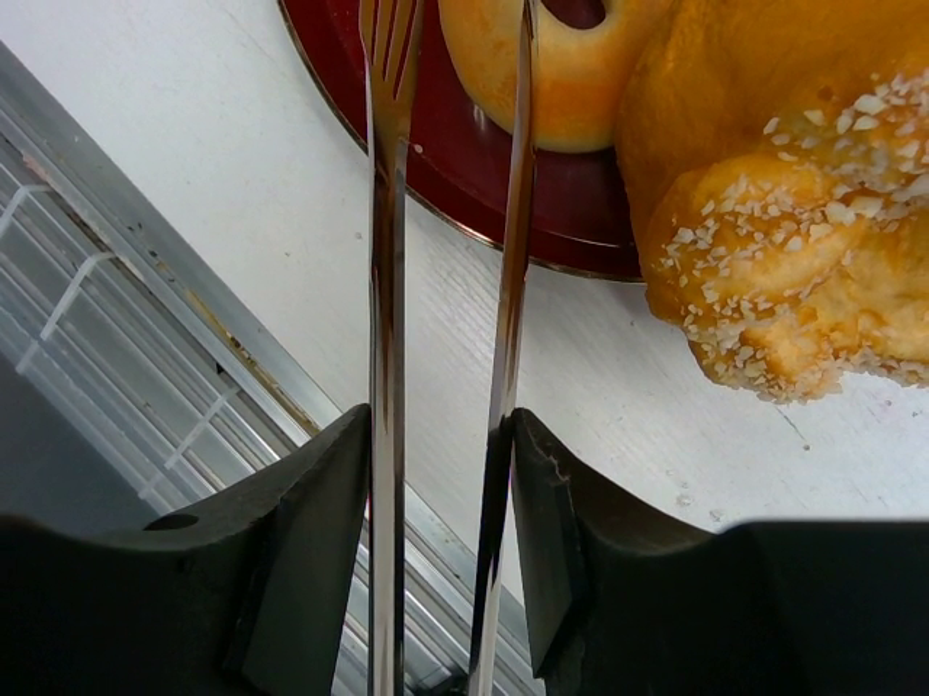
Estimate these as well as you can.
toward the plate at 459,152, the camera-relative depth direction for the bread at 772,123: farther
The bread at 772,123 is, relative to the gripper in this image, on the right.
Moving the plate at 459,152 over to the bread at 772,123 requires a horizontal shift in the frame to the right.
